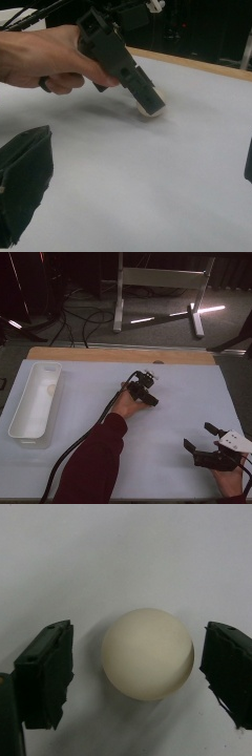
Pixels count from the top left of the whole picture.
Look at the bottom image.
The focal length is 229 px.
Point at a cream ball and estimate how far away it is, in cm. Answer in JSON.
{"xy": [147, 654], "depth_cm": 8.4}
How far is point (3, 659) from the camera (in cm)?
11.4
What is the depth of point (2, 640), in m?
0.117
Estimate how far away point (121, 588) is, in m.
0.131
